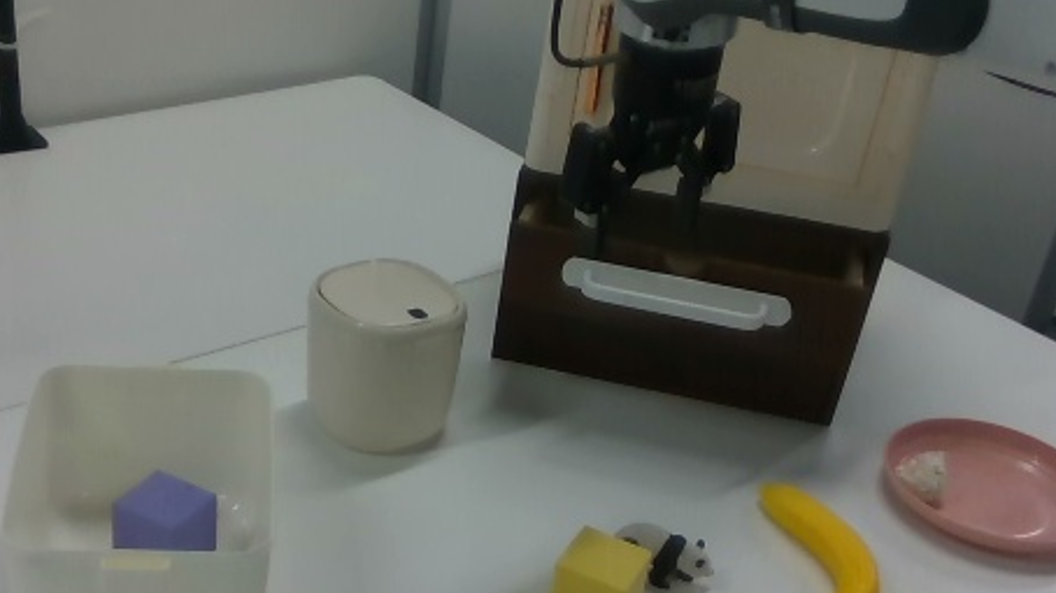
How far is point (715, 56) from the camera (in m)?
1.00
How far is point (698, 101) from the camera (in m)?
1.01
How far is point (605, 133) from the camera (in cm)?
102.8
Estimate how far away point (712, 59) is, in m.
1.00
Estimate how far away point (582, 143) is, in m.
1.03
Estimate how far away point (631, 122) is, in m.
1.03
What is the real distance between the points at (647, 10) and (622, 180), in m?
0.21
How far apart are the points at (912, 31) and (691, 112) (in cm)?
29.9
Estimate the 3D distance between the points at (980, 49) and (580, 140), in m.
0.35
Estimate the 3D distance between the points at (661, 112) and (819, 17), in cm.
25.5
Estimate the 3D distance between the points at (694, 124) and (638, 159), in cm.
5.6
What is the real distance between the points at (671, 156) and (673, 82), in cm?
8.1
